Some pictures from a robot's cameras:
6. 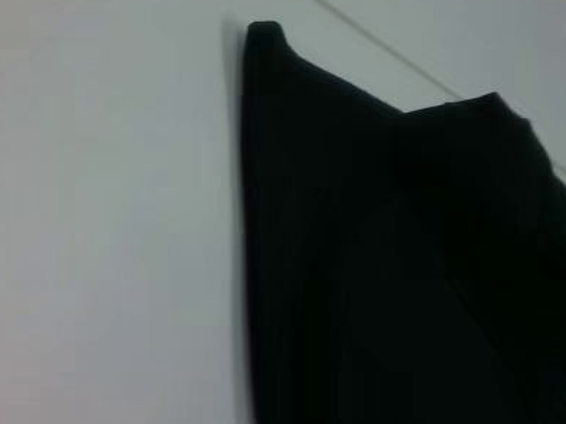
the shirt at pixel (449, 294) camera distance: 0.281 m.
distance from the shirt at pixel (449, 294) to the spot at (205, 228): 0.090 m.
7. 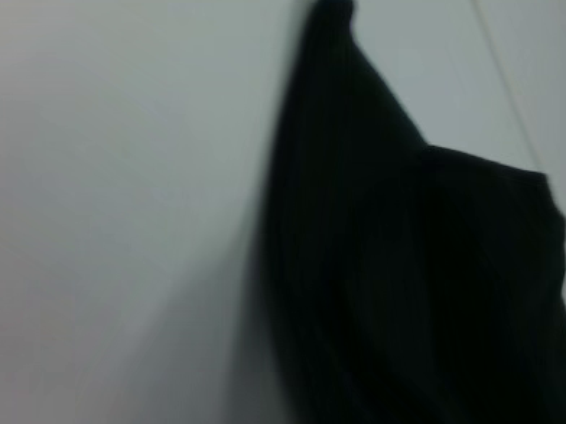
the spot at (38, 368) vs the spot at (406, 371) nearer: The spot at (38, 368).
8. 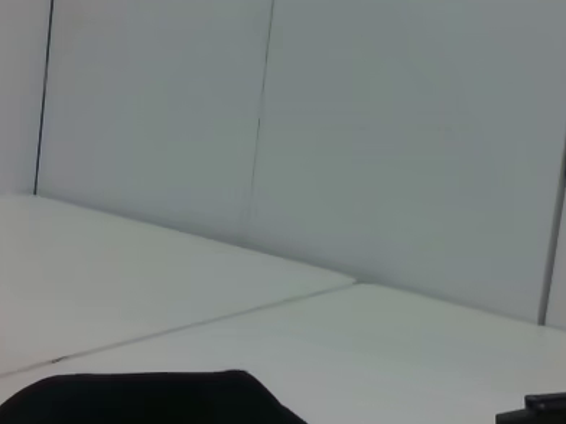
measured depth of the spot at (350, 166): 0.974 m.
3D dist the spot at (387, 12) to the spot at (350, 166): 0.172 m.
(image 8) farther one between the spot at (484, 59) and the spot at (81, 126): The spot at (81, 126).
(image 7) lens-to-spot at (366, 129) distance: 0.265 m.
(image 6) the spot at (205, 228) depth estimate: 0.234 m.
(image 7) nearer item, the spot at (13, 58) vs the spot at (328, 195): The spot at (13, 58).
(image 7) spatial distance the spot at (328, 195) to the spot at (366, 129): 0.034 m.
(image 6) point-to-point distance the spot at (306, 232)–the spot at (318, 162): 0.031 m.
